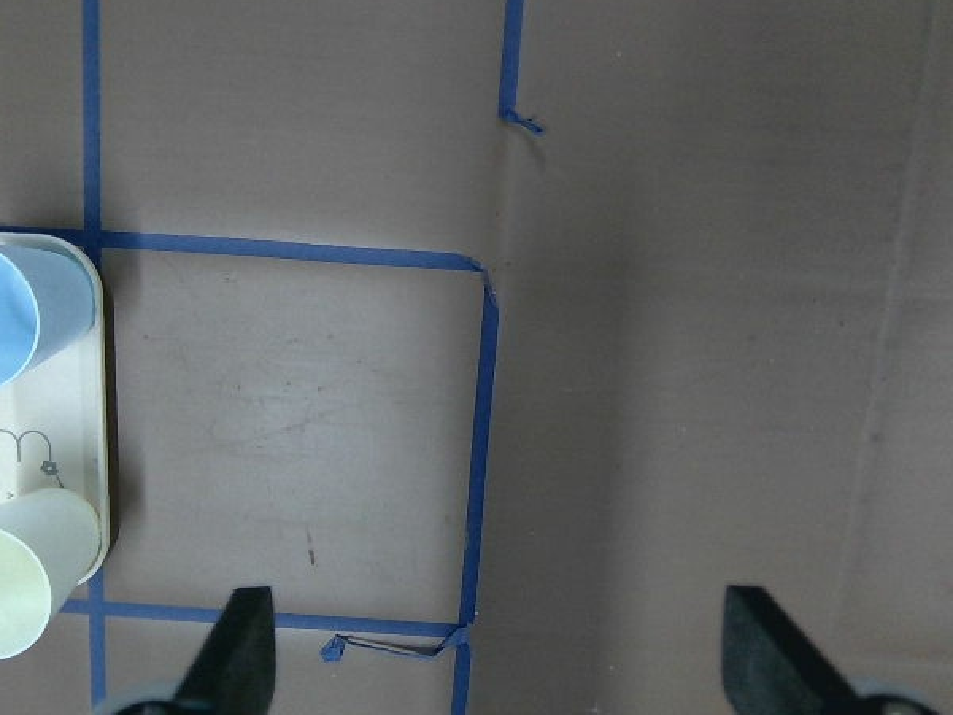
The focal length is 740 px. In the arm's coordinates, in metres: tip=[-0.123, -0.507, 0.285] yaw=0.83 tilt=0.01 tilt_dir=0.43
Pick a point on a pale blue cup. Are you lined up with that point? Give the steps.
Pale blue cup: pixel (11, 302)
Going straight down, the gripper lands at: (470, 374)
Error right in the picture ≈ -0.275 m
Error up in the picture ≈ 0.051 m
Picture right, in the arm's axes = (cos(yaw), sin(yaw)) = (cos(0.83), sin(0.83)) = (0.675, 0.738)
Picture up, in the arm's axes = (-sin(yaw), cos(yaw)) = (-0.738, 0.675)
Move = error right × picture right + error up × picture up = -0.275 × (0.675, 0.738) + 0.051 × (-0.738, 0.675) = (-0.223, -0.169) m
New position = tip + move = (-0.123, -0.507) + (-0.223, -0.169) = (-0.346, -0.676) m
Distance to move = √((-0.223)² + (-0.169)²) = 0.280 m
Lined up (within 0.02 m)? 0.280 ≥ 0.02, so no
